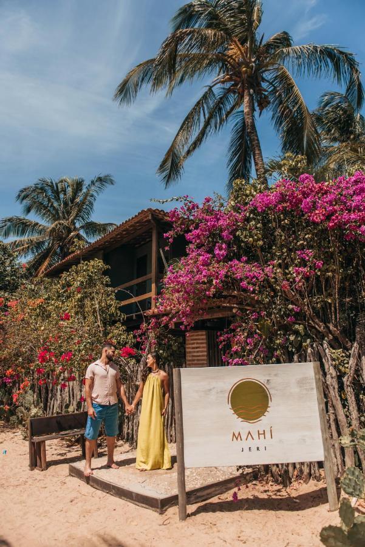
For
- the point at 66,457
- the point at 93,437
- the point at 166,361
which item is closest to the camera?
the point at 93,437

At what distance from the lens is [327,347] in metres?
4.90

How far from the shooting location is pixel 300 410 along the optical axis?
13.4ft

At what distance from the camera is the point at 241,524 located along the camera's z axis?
3736 millimetres

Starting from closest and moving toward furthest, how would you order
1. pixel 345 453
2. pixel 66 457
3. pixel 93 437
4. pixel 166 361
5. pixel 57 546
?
pixel 57 546
pixel 345 453
pixel 93 437
pixel 66 457
pixel 166 361

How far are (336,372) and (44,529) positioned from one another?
11.2 feet

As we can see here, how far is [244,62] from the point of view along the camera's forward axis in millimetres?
10250

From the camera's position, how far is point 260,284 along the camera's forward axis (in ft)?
20.0

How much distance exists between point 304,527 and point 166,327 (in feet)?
19.0

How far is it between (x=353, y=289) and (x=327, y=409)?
1970 millimetres

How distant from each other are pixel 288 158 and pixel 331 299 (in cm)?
289

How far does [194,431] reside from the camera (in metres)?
4.01

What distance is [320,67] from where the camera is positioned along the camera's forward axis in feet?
32.7

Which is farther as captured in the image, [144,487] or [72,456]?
[72,456]

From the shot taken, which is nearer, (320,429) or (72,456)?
(320,429)

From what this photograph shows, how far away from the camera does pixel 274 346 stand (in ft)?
18.7

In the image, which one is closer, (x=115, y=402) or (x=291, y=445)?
(x=291, y=445)

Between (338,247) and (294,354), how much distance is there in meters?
1.62

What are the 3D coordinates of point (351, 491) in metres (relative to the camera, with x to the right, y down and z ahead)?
(1.34, 1.73, 3.24)

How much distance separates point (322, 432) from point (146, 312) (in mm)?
5039

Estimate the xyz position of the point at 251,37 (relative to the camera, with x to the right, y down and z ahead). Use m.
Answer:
(1.67, -5.69, 9.87)

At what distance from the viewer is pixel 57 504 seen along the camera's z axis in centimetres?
449

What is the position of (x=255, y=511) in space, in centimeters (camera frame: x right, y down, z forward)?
(71, 233, 400)
